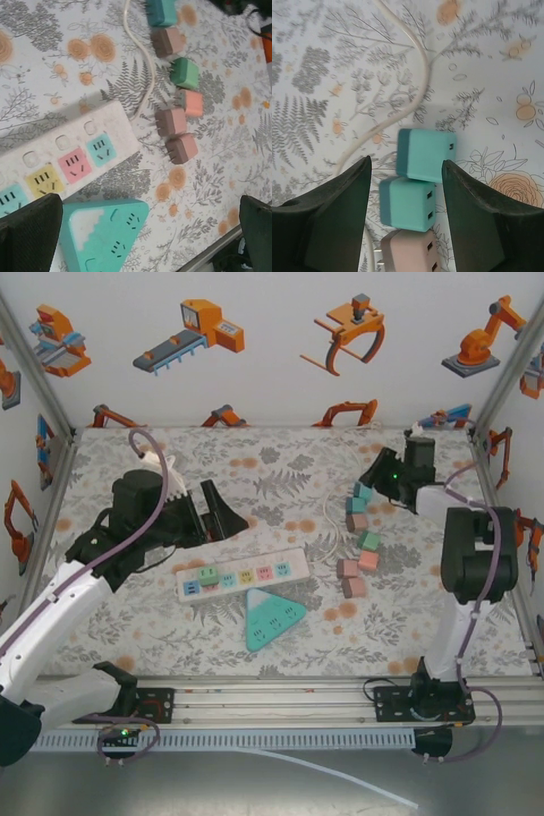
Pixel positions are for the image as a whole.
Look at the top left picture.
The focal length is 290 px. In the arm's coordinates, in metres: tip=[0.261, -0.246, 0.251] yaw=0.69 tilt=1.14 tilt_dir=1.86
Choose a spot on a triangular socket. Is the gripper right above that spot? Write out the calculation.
Triangular socket: pixel (102, 244)
Where the gripper would land: (19, 200)
Gap right in the picture ~ 0.093 m
Gap up in the picture ~ -0.054 m
Picture right, in the arm's axes = (cos(yaw), sin(yaw)) = (cos(0.69), sin(0.69)) = (0.771, 0.637)
Picture up, in the arm's axes = (-sin(yaw), cos(yaw)) = (-0.637, 0.771)
Move = gap right * picture right + gap up * picture up = 0.093 * (0.771, 0.637) + (-0.054) * (-0.637, 0.771) = (0.106, 0.018) m
Target = tip + move = (0.261, -0.246) + (0.106, 0.018) = (0.367, -0.228) m
Distance to move = sqrt(0.106**2 + 0.018**2) = 0.108 m
Lined up (within 0.02 m)? 0.108 >= 0.02, so no
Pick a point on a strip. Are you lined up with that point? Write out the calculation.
Strip: pixel (108, 117)
Where the gripper would land: (19, 200)
Gap right in the picture ~ 0.097 m
Gap up in the picture ~ 0.108 m
Picture right, in the arm's axes = (cos(yaw), sin(yaw)) = (cos(0.69), sin(0.69)) = (0.771, 0.637)
Picture up, in the arm's axes = (-sin(yaw), cos(yaw)) = (-0.637, 0.771)
Move = gap right * picture right + gap up * picture up = 0.097 * (0.771, 0.637) + 0.108 * (-0.637, 0.771) = (0.006, 0.145) m
Target = tip + move = (0.261, -0.246) + (0.006, 0.145) = (0.267, -0.101) m
Distance to move = sqrt(0.006**2 + 0.145**2) = 0.145 m
Lined up (within 0.02 m)? 0.145 >= 0.02, so no
